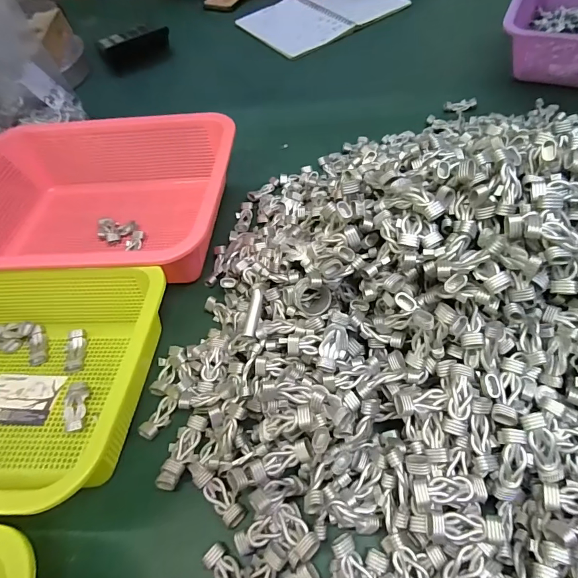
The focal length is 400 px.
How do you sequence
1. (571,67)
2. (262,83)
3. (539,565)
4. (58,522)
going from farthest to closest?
(262,83) → (571,67) → (58,522) → (539,565)

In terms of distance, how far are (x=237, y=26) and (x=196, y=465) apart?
76.5 centimetres

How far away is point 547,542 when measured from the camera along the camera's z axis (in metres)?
0.227

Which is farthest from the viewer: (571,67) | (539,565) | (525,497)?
(571,67)

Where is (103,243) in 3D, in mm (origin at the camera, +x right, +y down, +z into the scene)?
(-208, -53, 475)

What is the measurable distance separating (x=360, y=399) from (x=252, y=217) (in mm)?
266

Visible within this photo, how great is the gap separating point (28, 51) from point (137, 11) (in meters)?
0.342

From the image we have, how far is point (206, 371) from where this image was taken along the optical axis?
34.6 centimetres

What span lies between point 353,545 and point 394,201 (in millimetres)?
236

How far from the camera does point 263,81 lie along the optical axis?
700 millimetres

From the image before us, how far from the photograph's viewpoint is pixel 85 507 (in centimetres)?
32.0

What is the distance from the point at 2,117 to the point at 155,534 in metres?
0.573

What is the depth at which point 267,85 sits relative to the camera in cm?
70.0

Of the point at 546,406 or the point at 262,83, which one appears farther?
the point at 262,83

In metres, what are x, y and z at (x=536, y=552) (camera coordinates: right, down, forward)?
(0.146, 0.153, 0.231)

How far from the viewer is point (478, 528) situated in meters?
0.241

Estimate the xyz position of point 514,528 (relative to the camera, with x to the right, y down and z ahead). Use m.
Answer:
(0.145, 0.152, 0.253)

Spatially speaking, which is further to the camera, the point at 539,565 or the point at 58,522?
the point at 58,522

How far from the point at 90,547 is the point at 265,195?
1.186 feet

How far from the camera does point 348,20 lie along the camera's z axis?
2.266 ft

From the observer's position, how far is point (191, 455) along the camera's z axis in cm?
32.3

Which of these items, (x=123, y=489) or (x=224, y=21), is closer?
(x=123, y=489)

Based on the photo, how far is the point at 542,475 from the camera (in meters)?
0.245
